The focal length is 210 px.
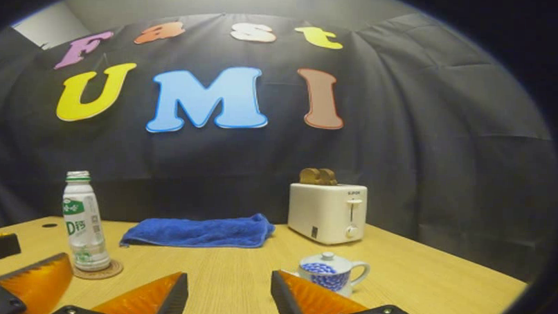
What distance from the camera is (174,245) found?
1.236 feet

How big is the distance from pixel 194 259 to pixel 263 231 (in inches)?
7.38

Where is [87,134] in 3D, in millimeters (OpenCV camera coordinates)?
(-637, -147, 501)

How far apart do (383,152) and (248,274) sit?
2.343 feet

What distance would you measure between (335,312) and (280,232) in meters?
0.50

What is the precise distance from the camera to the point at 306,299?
0.302 ft

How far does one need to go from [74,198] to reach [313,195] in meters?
0.49

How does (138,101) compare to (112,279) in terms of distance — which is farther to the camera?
(138,101)

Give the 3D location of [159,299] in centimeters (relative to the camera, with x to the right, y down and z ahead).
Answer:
(-5.9, 8.4, 7.1)

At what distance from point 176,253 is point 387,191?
29.80 inches

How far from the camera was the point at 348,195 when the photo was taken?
47.6cm

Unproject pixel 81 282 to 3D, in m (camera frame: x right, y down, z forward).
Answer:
(-0.270, 0.188, 0.136)

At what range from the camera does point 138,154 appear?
56.2 centimetres

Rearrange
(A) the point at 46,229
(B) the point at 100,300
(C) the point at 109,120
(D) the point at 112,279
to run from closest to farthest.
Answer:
1. (B) the point at 100,300
2. (D) the point at 112,279
3. (A) the point at 46,229
4. (C) the point at 109,120

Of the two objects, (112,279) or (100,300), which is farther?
(112,279)

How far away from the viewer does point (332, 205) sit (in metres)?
0.47

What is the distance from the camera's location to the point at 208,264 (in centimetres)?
30.5

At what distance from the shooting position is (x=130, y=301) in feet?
0.20

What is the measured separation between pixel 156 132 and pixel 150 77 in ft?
0.83

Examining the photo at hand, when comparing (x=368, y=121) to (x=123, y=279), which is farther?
(x=368, y=121)

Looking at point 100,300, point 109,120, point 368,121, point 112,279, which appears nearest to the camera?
point 100,300

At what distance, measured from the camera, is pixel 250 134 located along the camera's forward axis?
2.161 feet

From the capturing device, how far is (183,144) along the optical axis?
602mm
